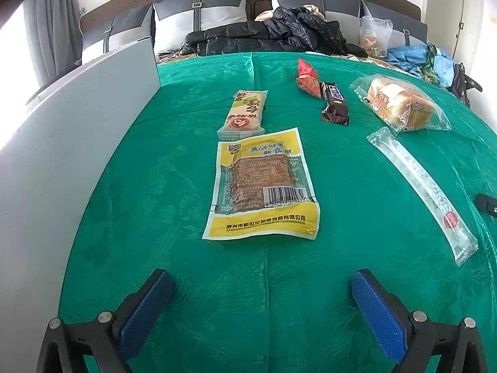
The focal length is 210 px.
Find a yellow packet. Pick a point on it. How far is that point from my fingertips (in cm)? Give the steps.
Where the fingertips would meet: pixel (260, 264), depth ≈ 13.1 cm
Yellow packet: pixel (264, 193), depth ≈ 13.6 cm
Ahead = object depth - fingertip depth = 13.6 - 13.1 = 0.5 cm
Right of the fingertips ≈ 0.3 cm
Down from the fingertips ≈ -4.5 cm
Straight-line distance = √(ahead² + right² + down²) = √(0.5² + 0.3² + (-4.5)²) = 4.5 cm
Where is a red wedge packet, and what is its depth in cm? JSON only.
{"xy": [308, 79], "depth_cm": 23.5}
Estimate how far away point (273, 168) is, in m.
0.148
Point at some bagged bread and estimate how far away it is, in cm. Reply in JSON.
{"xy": [398, 102], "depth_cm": 18.0}
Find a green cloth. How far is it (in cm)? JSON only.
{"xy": [260, 332], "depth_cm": 9.5}
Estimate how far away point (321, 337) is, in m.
0.092
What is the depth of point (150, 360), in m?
0.081
